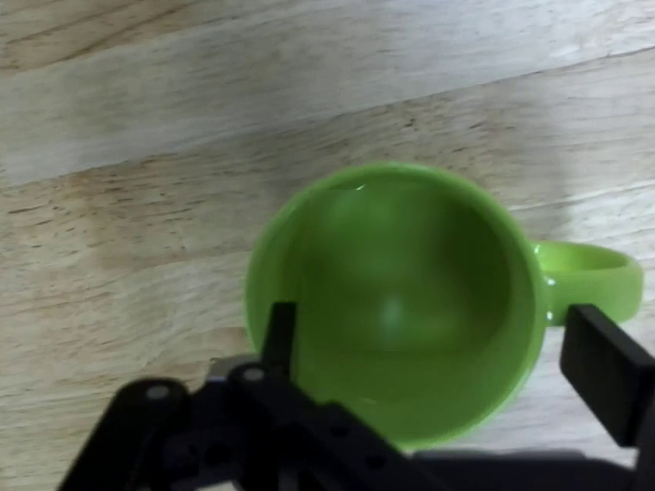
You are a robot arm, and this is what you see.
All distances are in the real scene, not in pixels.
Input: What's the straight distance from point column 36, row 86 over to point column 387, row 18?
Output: That's roughly 0.167 meters.
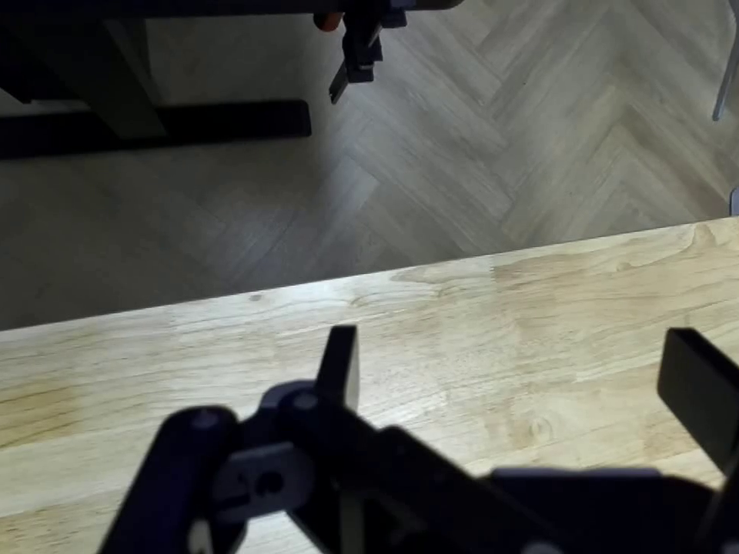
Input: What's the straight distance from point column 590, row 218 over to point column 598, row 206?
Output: That's roughly 0.038 meters.
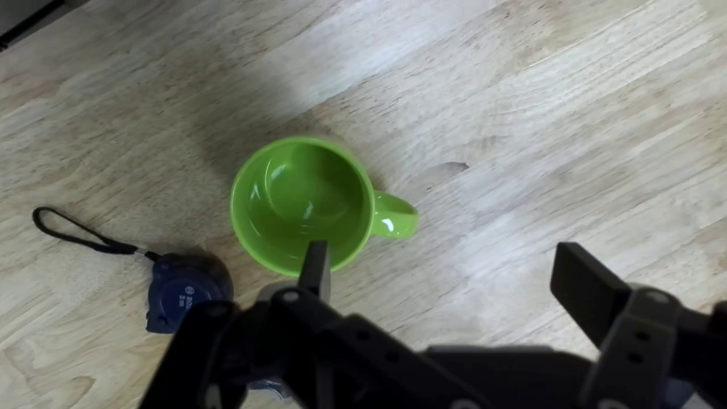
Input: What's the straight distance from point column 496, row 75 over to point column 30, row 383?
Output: That's roughly 0.471 meters.
